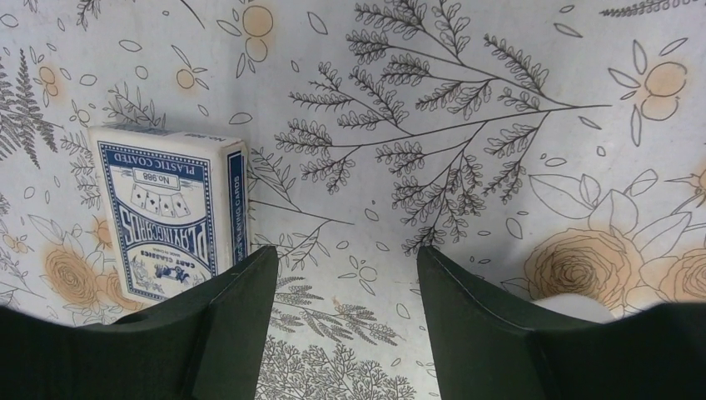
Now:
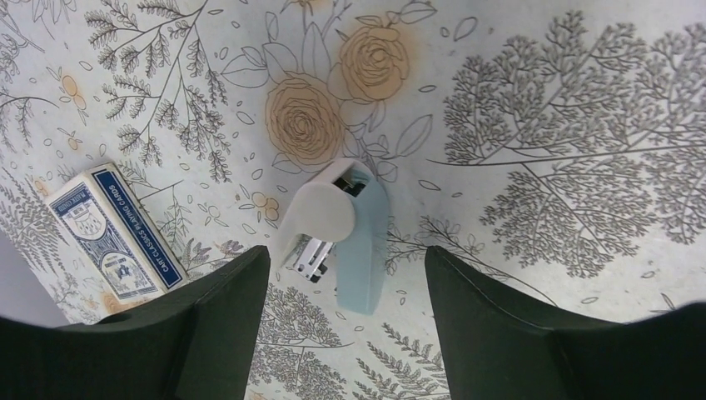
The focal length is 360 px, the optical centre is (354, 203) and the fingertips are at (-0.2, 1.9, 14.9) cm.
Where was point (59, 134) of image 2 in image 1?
[168, 53]
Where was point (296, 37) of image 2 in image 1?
[659, 210]
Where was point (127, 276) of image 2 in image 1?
[176, 281]
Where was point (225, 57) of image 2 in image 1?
[552, 167]
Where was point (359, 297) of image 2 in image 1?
out of view
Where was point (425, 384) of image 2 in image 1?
out of view
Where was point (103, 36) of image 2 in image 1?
[390, 19]
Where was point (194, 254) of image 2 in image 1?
[287, 291]
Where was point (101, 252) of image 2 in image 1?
[151, 237]
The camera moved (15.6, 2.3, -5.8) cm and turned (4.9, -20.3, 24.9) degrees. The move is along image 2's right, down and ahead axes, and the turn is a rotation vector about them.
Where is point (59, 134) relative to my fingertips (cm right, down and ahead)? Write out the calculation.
In image 1: (168, 53)
Lens distortion: small
With the camera's turn undone = (168, 53) rotated by (-4.9, 20.3, -24.9) degrees = (277, 156)
Parallax in x = 277 - 59 = 218 px
Pixels from centre = 277 - 354 = -77 px
Depth = (focal length × move right - pixels from centre × move ahead) / parallax = (360 × 15.6 - (-77) × (-5.8)) / 218 = (5616 - 446.6) / 218 = 5169.4 / 218 = 23.7 cm
Right of the camera ≈ -19.8 cm
Down from the camera ≈ -4.6 cm
From the fingertips = (right, down, depth) - fingertips = (-19.8, -4.6, 23.7) - (-0.2, 1.9, 14.9) = (-19.6, -6.5, 8.8) cm
Between the fingers? no
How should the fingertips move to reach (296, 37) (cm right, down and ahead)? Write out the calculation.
In image 1: (659, 210)
Lens distortion: small
With the camera's turn undone = (659, 210) rotated by (-4.9, 20.3, -24.9) degrees = (940, 20)
Parallax in x = 940 - 296 = 644 px
Pixels from centre = 940 - 354 = 586 px
Depth = (focal length × move right - pixels from centre × move ahead) / parallax = (360 × 15.6 - 586 × (-5.8)) / 644 = (5616 - (-3398.8)) / 644 = 9014.8 / 644 = 14.0 cm
Right of the camera = (x - centre x) × depth / focal length = (296 - 354) × 14.0 / 360 = -2.3 cm
Down from the camera = (y - centre y) × depth / focal length = (37 - 203) × 14.0 / 360 = -6.5 cm
From the fingertips = (right, down, depth) - fingertips = (-2.3, -6.5, 14.0) - (-0.2, 1.9, 14.9) = (-2.1, -8.4, -0.9) cm
Between the fingers? no
